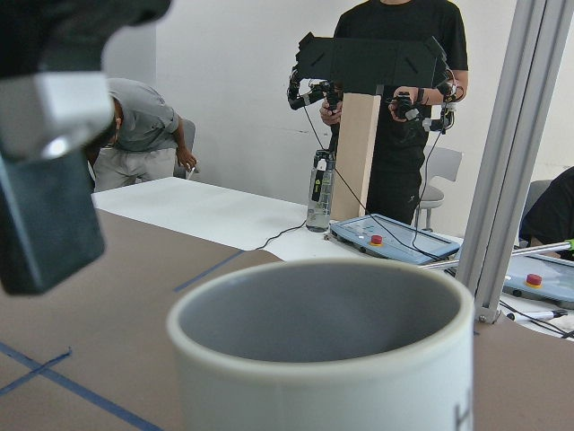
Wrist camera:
In terms of distance to the camera, which is greater: pixel 107,260 or the metal post near 511,153? -> pixel 107,260
Can you tell how far pixel 464,368 is from the camera? Give it in m. -> 0.110
Is pixel 448,320 more in the foreground than pixel 386,409? Return a boolean. -> False
